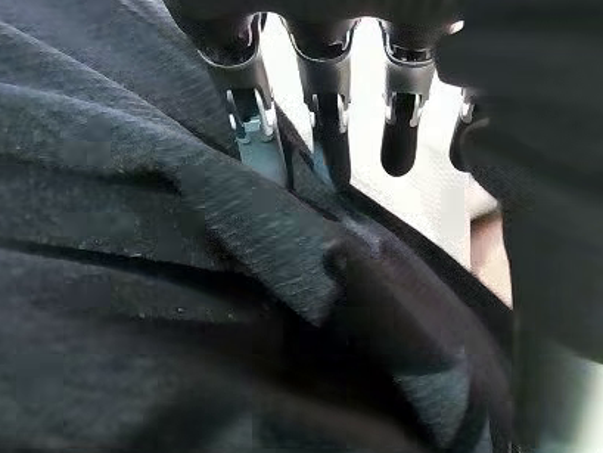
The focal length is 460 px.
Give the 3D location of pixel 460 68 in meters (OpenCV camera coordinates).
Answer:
(0.023, -0.023, 0.067)

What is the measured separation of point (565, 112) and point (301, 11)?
5.6 cm

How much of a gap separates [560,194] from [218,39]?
8.5 centimetres

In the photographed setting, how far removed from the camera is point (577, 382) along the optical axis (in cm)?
7.8

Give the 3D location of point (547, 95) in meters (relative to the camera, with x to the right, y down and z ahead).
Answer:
(0.032, -0.017, 0.059)

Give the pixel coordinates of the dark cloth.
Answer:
(65, 267)

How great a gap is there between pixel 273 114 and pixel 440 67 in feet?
0.277

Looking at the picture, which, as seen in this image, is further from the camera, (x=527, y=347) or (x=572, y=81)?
(x=527, y=347)

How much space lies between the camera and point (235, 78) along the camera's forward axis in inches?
4.90

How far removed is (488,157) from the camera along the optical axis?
7.0cm

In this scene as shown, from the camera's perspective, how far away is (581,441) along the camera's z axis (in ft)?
0.275

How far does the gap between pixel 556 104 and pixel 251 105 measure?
0.094 metres

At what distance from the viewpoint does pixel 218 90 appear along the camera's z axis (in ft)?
0.428

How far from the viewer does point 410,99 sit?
0.503 feet

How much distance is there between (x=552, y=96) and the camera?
5.9 centimetres

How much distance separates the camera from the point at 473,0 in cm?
6.1
